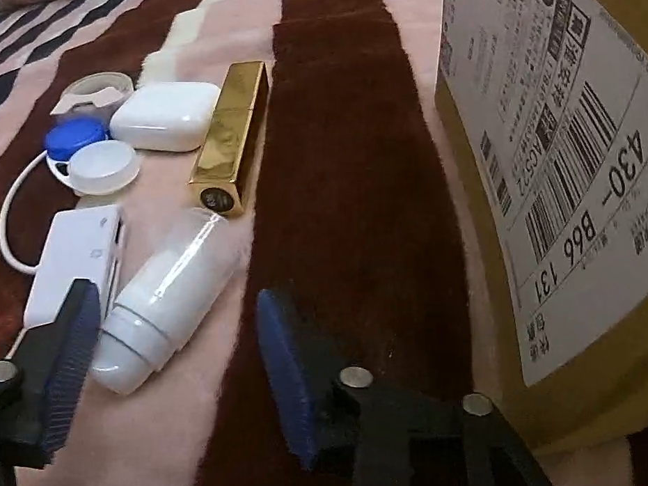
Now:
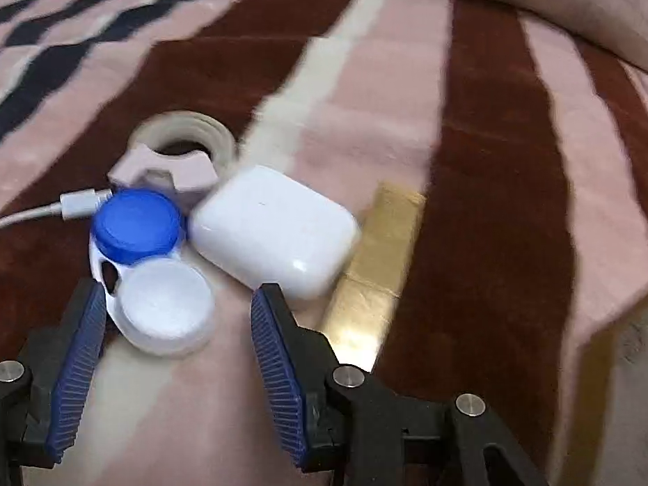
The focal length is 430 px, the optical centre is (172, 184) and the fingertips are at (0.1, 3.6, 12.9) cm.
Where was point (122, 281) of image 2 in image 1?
[72, 161]
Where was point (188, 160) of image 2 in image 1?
[102, 92]
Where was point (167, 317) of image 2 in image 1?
[104, 167]
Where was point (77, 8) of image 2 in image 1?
[1, 58]
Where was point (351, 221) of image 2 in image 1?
[217, 87]
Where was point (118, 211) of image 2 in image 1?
[61, 132]
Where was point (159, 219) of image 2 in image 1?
[88, 129]
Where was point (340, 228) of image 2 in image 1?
[210, 93]
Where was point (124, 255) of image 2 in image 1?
[68, 151]
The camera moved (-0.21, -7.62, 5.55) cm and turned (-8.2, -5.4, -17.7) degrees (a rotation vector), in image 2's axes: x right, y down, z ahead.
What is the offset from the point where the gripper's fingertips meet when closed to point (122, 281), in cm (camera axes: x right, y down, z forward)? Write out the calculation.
Same point in image 1: (72, 161)
Lens distortion: small
Corrected for the turn = (72, 161) rotated by (8.2, 5.4, 17.7) degrees = (133, 77)
Shift in y = 77 - 281 = -204 px
Pixels from centre = 77 - 184 = -107 px
Depth = (focal length · move down - pixels from centre · move ahead) / shift = (430 · (-7.62) - (-107) · 5.55) / (-204) = (-3276.6 - (-593.85)) / (-204) = -2682.75 / (-204) = 13.2 cm
Right of the camera = (x - centre x) · depth / focal length = (122 - 172) · 13.2 / 430 = -1.5 cm
Down from the camera = (y - centre y) · depth / focal length = (281 - 184) · 13.2 / 430 = 3.0 cm
Offset = (right, down, depth) - fingertips = (-1.5, 3.0, 13.2) - (0.1, 3.6, 12.9) = (-1.6, -0.6, 0.3) cm
Between the fingers? yes
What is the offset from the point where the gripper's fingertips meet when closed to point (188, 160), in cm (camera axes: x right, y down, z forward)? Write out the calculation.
Same point in image 1: (102, 92)
Lens distortion: small
Corrected for the turn = (102, 92) rotated by (8.2, 5.4, 17.7) degrees = (182, 15)
Shift in y = 15 - 160 = -145 px
Pixels from centre = 15 - 184 = -169 px
Depth = (focal length · move down - pixels from centre · move ahead) / shift = (430 · (-7.62) - (-169) · 5.55) / (-145) = (-3276.6 - (-937.95)) / (-145) = -2338.65 / (-145) = 16.1 cm
Right of the camera = (x - centre x) · depth / focal length = (188 - 172) · 16.1 / 430 = 0.6 cm
Down from the camera = (y - centre y) · depth / focal length = (160 - 184) · 16.1 / 430 = -0.9 cm
Offset = (right, down, depth) - fingertips = (0.6, -0.9, 16.1) - (0.1, 3.6, 12.9) = (0.5, -4.5, 3.2) cm
Between the fingers? no
